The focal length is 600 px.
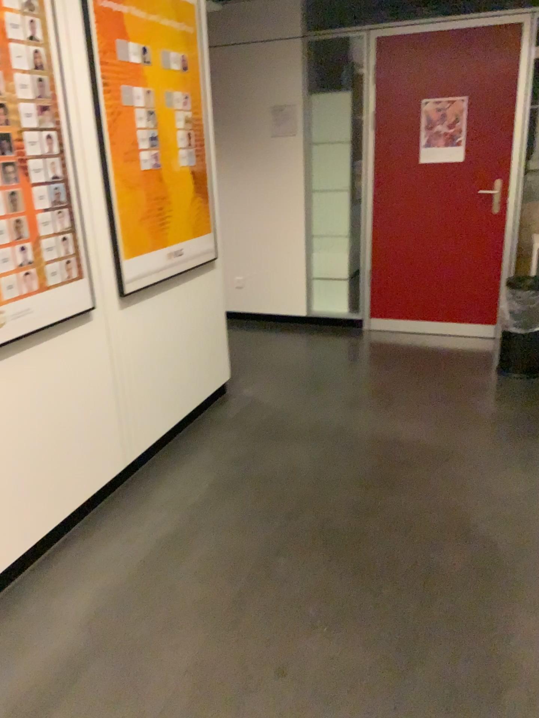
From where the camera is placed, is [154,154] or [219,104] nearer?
[154,154]

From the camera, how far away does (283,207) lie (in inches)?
188

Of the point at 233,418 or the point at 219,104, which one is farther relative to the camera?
the point at 219,104

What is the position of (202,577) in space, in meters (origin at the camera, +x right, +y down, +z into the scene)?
(-0.23, 0.80, 2.11)

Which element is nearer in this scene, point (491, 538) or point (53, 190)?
point (53, 190)

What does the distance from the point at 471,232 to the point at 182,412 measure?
252 cm

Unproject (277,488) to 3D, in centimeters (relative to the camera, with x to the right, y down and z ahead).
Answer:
(4, 61, 266)

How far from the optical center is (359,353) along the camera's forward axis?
4.27 m

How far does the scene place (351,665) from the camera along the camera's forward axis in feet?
5.68

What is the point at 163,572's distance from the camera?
84.4 inches

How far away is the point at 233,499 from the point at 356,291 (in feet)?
8.71

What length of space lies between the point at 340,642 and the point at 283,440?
135 centimetres

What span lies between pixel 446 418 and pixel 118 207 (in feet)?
6.56

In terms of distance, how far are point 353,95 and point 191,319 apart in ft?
7.54

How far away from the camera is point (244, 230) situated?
195 inches

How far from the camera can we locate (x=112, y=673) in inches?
68.3

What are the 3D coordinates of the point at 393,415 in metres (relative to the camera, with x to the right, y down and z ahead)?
(0.69, 0.35, 3.31)

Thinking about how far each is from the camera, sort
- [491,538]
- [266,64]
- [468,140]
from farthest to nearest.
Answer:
[266,64] > [468,140] > [491,538]

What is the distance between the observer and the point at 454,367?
13.0 feet

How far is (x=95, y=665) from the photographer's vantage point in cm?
177

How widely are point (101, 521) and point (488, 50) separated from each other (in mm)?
3730

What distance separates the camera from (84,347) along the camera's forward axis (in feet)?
7.82

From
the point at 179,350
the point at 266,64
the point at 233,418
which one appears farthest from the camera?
the point at 266,64
